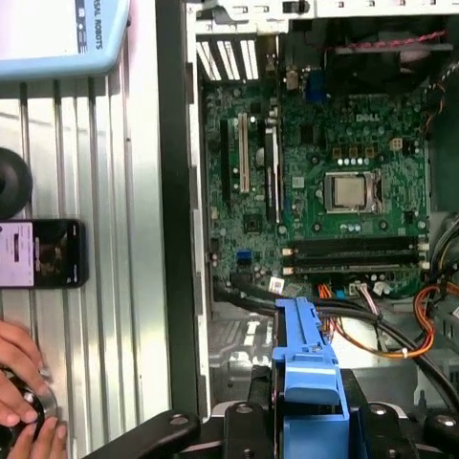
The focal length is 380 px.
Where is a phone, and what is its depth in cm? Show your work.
Location: (20, 253)
Endpoints: (31, 220), (31, 288)
Span in the image = 288 − 220 = 68 px
Real span ≈ 7.7 cm
Distance from the camera = focal length × real span / span in the image = 380 × 7.7 / 68 = 43.0 cm
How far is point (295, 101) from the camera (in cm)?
42.1
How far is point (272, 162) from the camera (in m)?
0.351
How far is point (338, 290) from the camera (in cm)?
40.0
